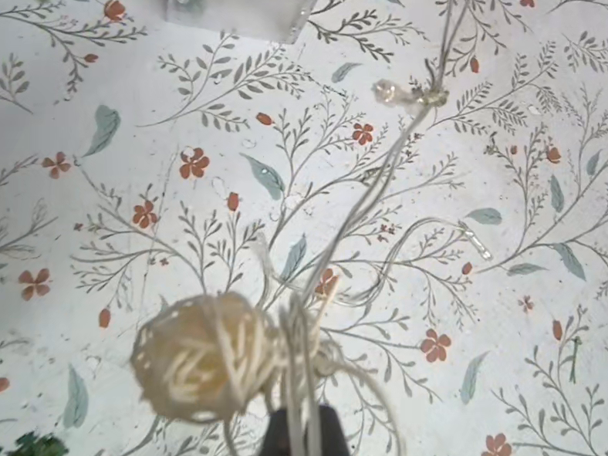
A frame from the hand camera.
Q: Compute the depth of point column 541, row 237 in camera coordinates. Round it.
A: around 34 centimetres
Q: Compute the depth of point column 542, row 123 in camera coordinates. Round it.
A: around 35 centimetres
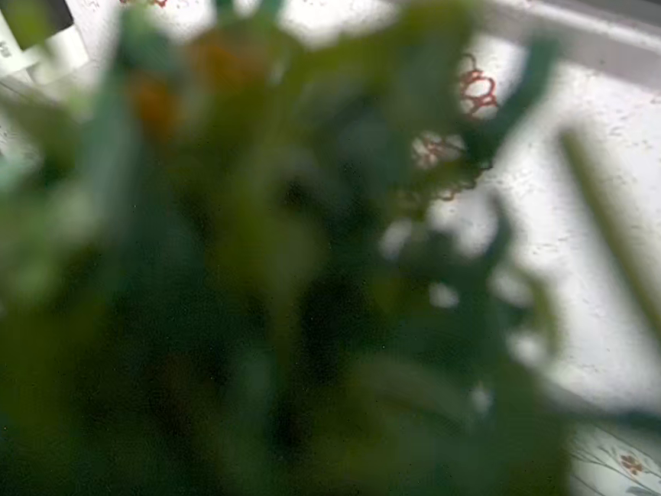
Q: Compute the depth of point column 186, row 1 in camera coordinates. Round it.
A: around 54 centimetres
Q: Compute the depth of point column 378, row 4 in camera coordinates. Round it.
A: around 47 centimetres
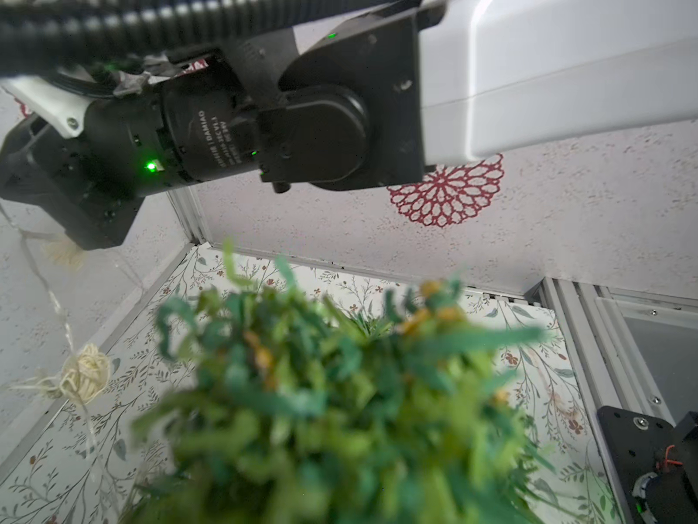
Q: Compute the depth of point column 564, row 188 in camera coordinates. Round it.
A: around 47 centimetres
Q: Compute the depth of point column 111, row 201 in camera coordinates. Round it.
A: around 15 centimetres
